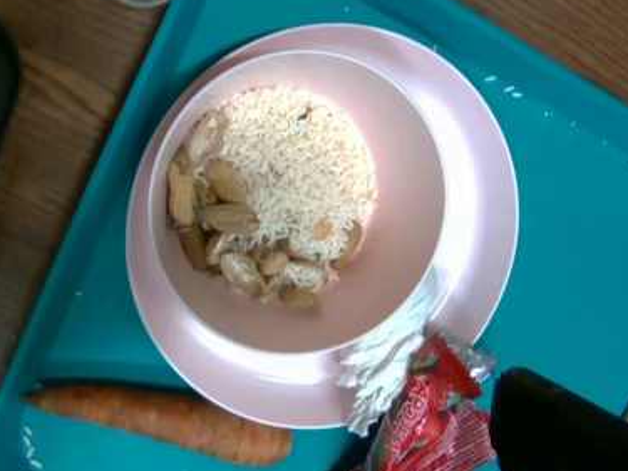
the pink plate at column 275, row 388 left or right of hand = right
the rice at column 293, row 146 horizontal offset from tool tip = 1 inch right
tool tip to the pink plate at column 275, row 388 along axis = 5 inches
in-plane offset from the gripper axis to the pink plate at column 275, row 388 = right 1 inch, then down 5 inches
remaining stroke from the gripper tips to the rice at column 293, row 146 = 6 inches
